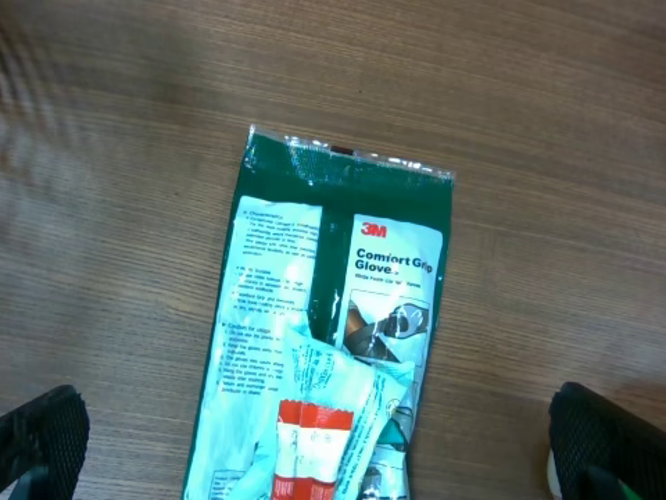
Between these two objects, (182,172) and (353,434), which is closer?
(353,434)

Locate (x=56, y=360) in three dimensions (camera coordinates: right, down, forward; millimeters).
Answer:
(-156, 62, 249)

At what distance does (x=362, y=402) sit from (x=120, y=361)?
141 mm

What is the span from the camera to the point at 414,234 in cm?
28.2

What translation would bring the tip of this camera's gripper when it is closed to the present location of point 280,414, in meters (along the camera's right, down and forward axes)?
(-0.020, 0.040, 0.107)

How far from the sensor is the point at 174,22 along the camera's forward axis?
29.4 centimetres

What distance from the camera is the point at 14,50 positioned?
274 mm

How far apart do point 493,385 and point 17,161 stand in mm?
323

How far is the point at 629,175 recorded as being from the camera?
1.088 feet

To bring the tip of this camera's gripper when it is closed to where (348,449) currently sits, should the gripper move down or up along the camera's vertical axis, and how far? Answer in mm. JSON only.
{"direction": "down", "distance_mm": 62}

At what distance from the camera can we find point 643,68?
1.149 ft

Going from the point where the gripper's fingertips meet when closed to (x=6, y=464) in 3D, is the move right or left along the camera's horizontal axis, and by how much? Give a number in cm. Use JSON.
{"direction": "left", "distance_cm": 4.8}

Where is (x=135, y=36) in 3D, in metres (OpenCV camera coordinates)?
(-0.129, -0.138, 0.288)

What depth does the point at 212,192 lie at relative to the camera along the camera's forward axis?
0.279 metres

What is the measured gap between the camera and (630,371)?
0.306 m

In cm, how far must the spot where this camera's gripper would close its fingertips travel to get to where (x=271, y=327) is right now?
16.6

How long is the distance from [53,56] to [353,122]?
195 millimetres

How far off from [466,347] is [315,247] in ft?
0.383

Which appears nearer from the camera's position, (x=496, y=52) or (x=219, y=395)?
(x=219, y=395)

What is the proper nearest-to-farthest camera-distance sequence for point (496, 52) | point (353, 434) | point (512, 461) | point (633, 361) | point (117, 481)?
point (353, 434), point (117, 481), point (512, 461), point (633, 361), point (496, 52)

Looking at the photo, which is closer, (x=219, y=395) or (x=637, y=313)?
(x=219, y=395)

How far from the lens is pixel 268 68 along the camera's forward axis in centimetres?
29.9

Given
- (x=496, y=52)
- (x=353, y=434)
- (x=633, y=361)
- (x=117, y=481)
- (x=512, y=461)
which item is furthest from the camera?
(x=496, y=52)

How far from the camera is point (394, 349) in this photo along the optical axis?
10.37 inches

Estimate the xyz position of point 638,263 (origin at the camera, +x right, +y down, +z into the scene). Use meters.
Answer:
(0.216, 0.009, 0.320)

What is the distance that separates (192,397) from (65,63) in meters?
0.222

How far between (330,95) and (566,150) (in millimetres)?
174
